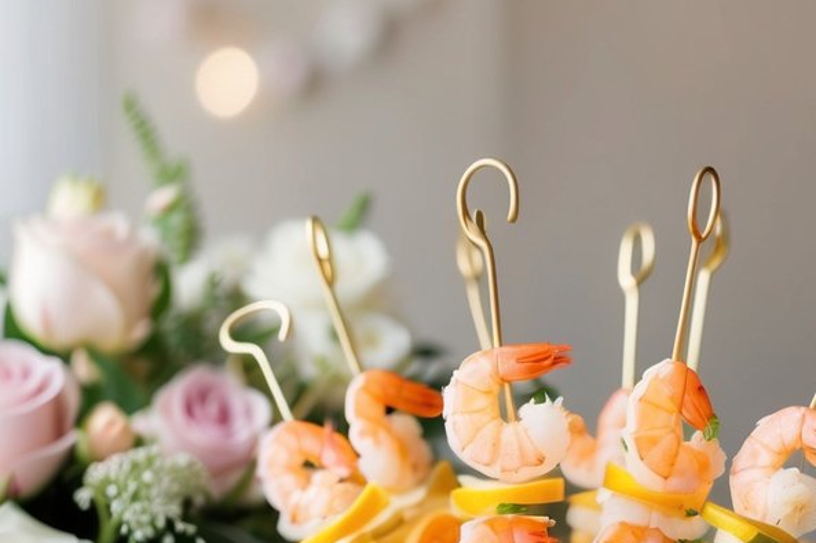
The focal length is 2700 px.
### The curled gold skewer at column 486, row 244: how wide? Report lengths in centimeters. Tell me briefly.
Looks like 1cm.

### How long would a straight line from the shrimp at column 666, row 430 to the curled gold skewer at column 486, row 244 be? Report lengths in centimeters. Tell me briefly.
7cm

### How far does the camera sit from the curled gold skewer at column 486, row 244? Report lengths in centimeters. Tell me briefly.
Depth: 67cm.

